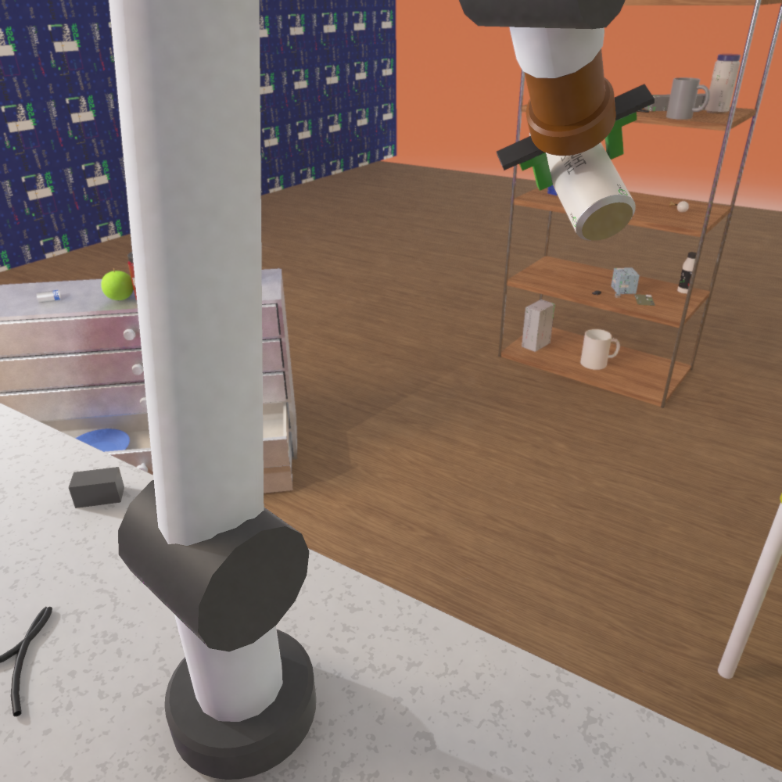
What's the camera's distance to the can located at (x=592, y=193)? 0.563 m
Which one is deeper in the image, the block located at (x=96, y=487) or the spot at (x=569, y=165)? the block located at (x=96, y=487)
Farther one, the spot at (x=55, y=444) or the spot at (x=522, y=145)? the spot at (x=55, y=444)
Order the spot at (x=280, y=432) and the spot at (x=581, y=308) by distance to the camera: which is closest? the spot at (x=280, y=432)
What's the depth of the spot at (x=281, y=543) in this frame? 0.404 m
